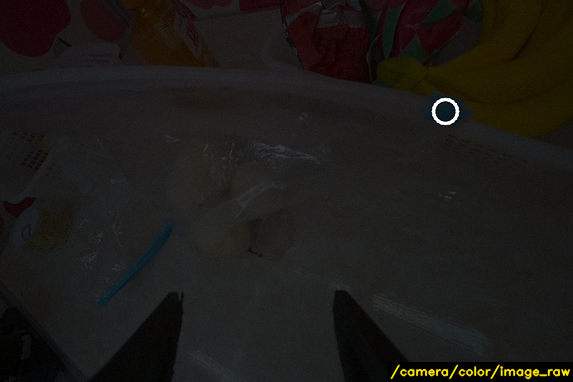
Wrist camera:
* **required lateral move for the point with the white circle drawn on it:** Right.
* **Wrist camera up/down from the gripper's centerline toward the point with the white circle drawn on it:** Up.
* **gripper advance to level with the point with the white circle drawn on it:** 3.6 cm.
